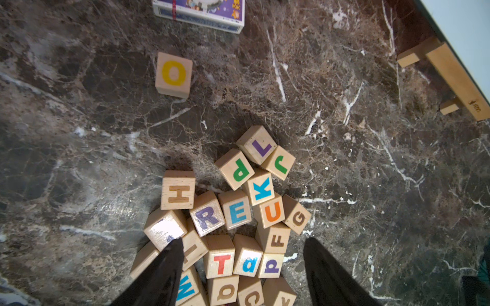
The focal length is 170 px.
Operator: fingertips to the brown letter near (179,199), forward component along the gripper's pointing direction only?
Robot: That'd be 64 millimeters.
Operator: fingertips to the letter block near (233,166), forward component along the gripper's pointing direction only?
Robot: That'd be 90 millimeters.
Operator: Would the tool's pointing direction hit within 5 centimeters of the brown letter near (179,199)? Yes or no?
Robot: No
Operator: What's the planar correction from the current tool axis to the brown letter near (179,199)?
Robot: It's 59 millimeters left and 27 millimeters down in the gripper's frame.
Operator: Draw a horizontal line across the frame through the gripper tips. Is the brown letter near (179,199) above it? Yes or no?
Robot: Yes.
